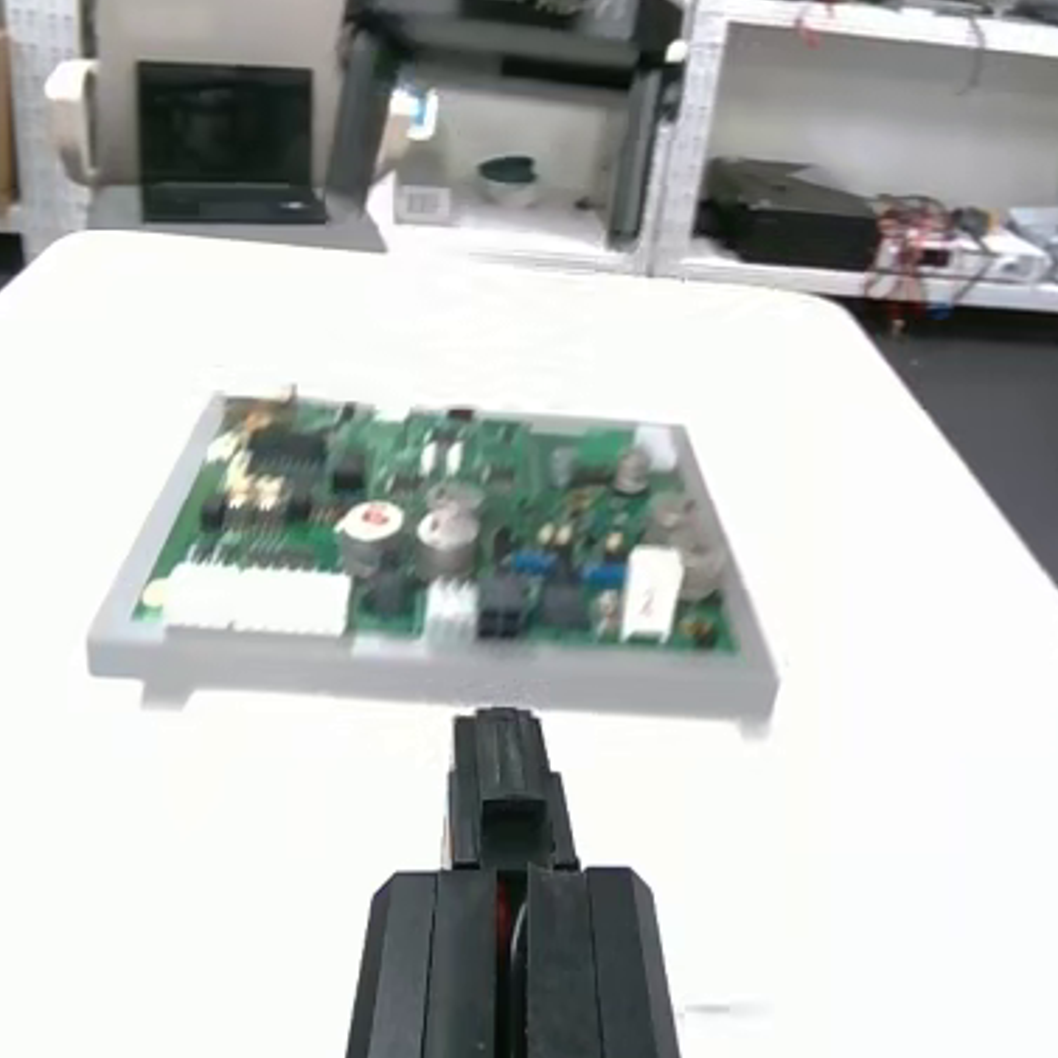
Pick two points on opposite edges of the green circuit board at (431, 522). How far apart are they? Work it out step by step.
Physical size ≈ 15.8 cm
Endpoints: (182, 506), (661, 537)
Size in pixels = sqrt((661 - 182)^2 + (537 - 506)^2) = 480 px
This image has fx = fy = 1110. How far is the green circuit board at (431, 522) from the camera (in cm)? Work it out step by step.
Depth = focal length * physical size / size in pixels = 1110 * 15.8 / 480 = 36.5 cm
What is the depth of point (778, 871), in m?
0.444
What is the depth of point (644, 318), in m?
0.995
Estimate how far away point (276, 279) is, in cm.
97.0
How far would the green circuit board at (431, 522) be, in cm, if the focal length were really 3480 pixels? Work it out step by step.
Depth = focal length * physical size / size in pixels = 3480 * 15.8 / 480 = 114.5 cm
